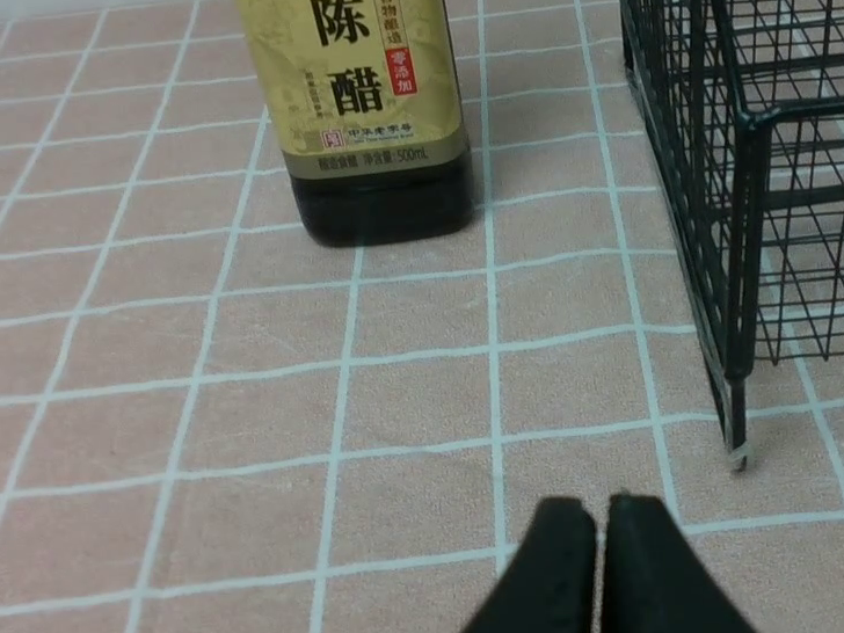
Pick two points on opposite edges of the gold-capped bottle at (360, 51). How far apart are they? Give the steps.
Real size ~ 6.0 cm
Endpoints: (256, 69), (450, 36)
Size in the image = sqrt((450 - 256)**2 + (69 - 36)**2) = 197 px
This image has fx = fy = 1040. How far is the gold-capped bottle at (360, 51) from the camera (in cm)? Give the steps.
Distance from the camera = focal length * real size / size in the image = 1040 * 6.0 / 197 = 31.7 cm
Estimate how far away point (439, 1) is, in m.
0.32
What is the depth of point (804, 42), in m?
0.46
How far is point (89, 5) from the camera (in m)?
0.55
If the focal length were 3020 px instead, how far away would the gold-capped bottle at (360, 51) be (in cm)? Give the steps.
Distance from the camera = focal length * real size / size in the image = 3020 * 6.0 / 197 = 92.0 cm
